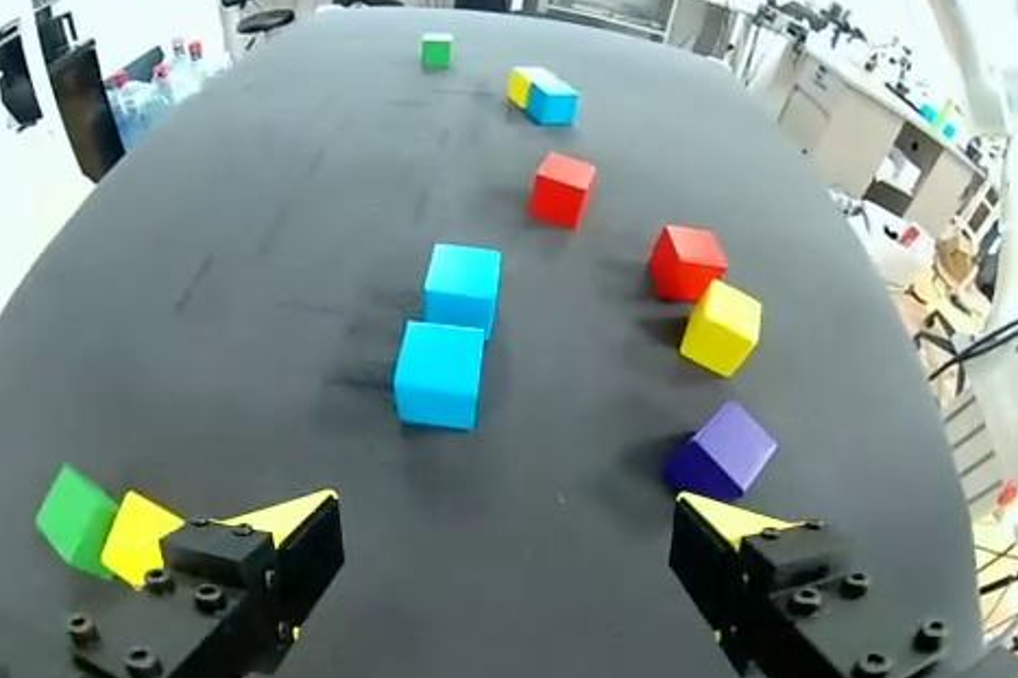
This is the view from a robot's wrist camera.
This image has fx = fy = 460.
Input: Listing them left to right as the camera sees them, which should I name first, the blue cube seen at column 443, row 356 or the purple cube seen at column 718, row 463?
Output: the blue cube
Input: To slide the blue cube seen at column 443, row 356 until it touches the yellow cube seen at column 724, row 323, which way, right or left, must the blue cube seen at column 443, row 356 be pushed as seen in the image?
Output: right
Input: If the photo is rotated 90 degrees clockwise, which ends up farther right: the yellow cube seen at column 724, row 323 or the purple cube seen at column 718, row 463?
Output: the yellow cube
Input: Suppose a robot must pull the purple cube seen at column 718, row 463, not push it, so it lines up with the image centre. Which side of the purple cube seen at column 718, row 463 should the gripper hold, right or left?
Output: left
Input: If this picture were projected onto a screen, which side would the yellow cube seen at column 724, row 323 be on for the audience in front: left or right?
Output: right
